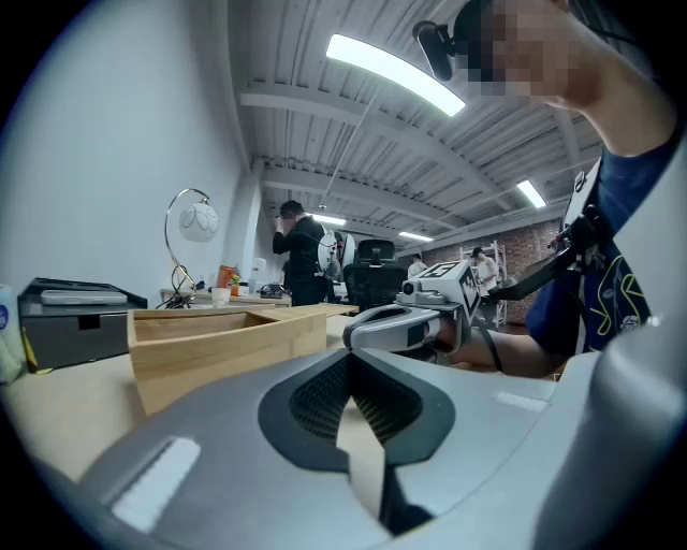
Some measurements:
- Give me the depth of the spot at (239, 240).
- 2.08 meters
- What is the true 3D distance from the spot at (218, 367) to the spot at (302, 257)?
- 1.18 meters
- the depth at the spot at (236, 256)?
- 2.05 meters
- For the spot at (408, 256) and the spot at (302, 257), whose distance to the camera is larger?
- the spot at (408, 256)
